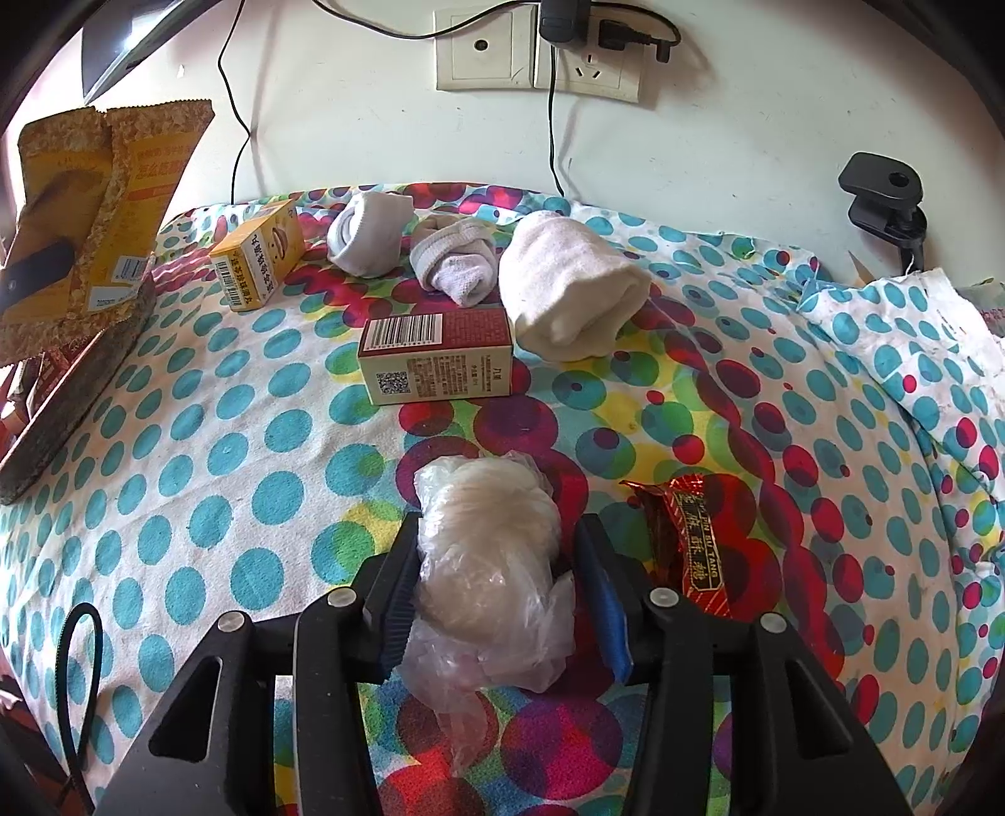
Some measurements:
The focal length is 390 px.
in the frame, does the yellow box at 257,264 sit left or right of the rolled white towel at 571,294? Left
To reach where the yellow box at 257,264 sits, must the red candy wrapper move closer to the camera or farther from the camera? Farther
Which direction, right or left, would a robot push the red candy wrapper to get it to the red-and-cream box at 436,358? Left
